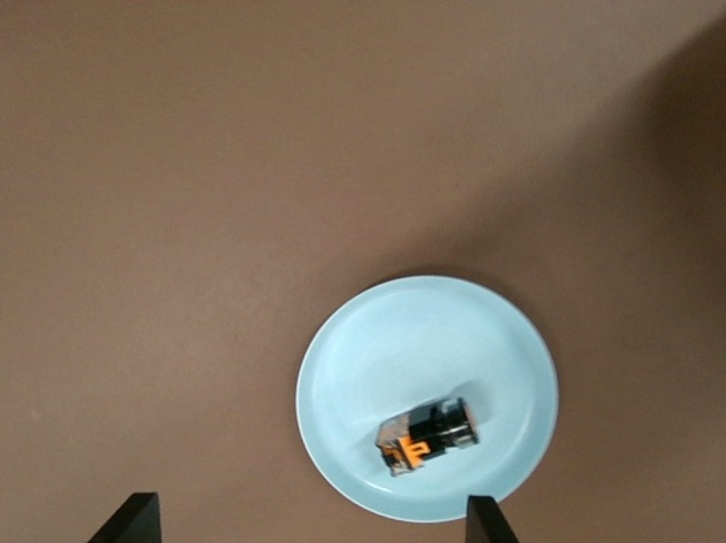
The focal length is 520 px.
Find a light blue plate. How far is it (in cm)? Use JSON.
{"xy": [415, 341], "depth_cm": 37.9}
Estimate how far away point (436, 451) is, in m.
0.361
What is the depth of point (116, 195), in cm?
37.7
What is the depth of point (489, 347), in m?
0.376
